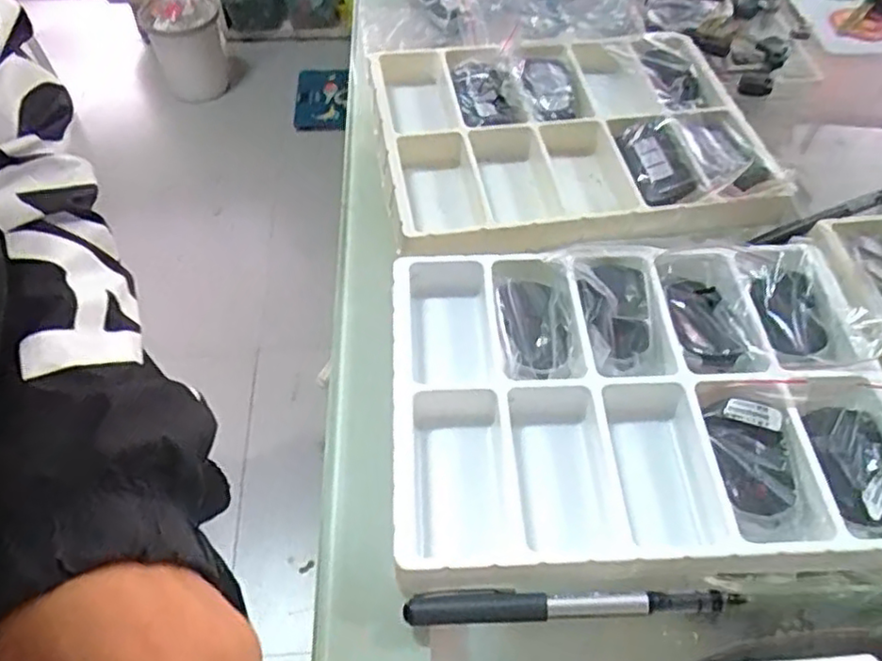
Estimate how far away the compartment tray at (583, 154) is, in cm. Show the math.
Edge pixels: (391, 207), (793, 183)
Actual size ≈ 26.8 cm
Apparent size = √((793 − 391)² + (207 − 183)²) = 403 px
Focal length ≈ 680 px
Distance from the camera = focal length × actual size ÷ apparent size = 680 × 26.8 ÷ 403 = 45.2 cm
